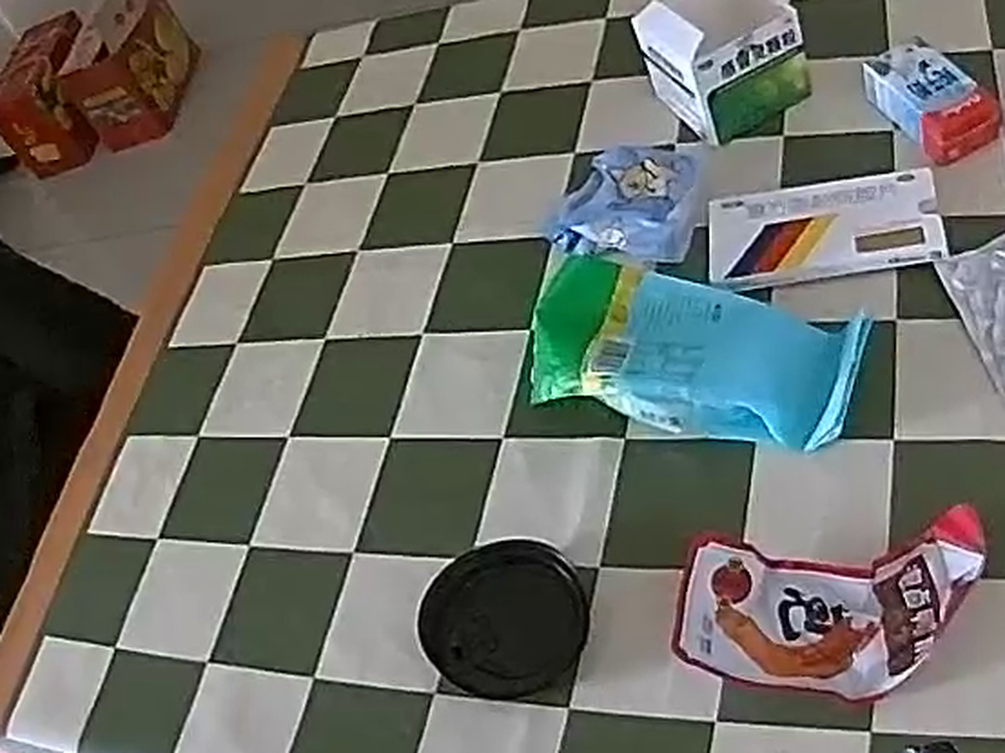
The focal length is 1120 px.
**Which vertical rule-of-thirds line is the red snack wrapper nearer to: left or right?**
right

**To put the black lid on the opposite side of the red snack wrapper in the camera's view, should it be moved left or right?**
right

